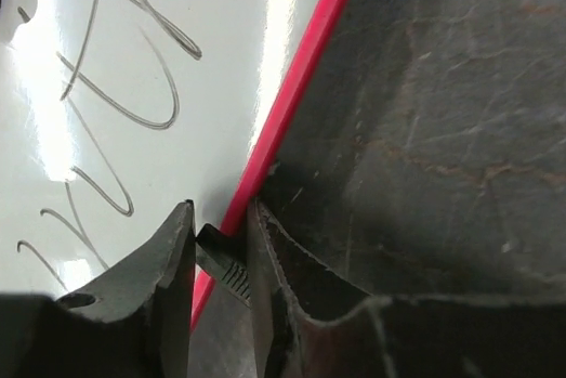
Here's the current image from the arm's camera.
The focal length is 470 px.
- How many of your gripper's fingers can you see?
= Two fingers
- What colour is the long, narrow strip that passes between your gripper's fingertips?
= Red
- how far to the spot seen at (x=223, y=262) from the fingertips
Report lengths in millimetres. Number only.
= 17
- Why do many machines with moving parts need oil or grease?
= Lubrication reduces friction, so the parts move smoothly and wear out more slowly.
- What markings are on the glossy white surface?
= It has thin, grey, looping squiggles on it.
